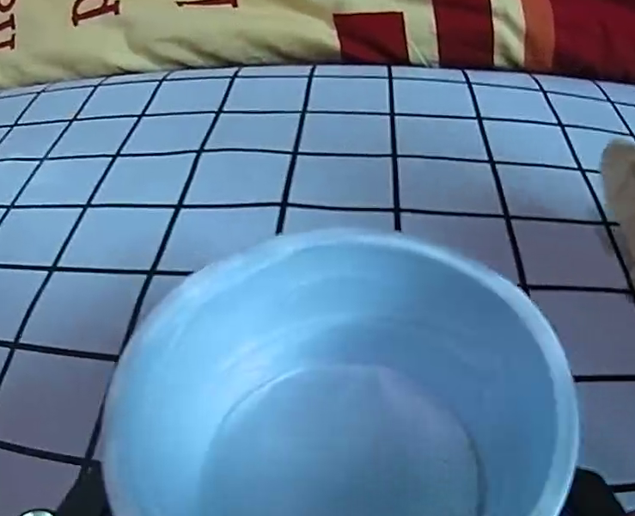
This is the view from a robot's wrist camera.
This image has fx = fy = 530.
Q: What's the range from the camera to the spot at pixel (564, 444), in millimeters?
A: 80 mm
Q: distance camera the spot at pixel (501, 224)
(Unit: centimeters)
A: 20.0 cm
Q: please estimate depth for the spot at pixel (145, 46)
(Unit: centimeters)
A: 32.1 cm
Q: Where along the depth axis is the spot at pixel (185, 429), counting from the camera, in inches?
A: 4.1 in
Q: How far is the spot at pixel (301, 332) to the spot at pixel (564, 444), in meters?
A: 0.064 m
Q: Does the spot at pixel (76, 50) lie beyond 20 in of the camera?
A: no
